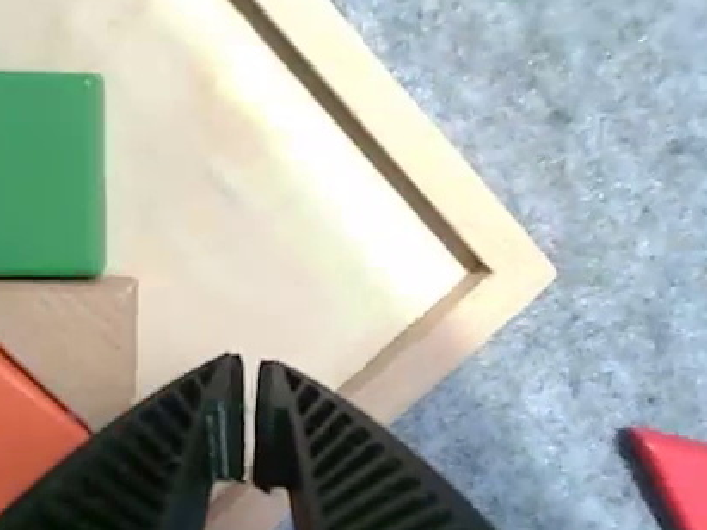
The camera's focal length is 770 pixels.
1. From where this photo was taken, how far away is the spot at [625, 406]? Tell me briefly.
The spot at [625, 406] sits about 17.2cm away.
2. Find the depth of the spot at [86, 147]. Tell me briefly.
The depth is 12.9cm.
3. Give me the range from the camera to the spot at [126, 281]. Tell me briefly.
Its depth is about 14.2cm.
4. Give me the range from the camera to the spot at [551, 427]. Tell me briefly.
That's 17.0cm.
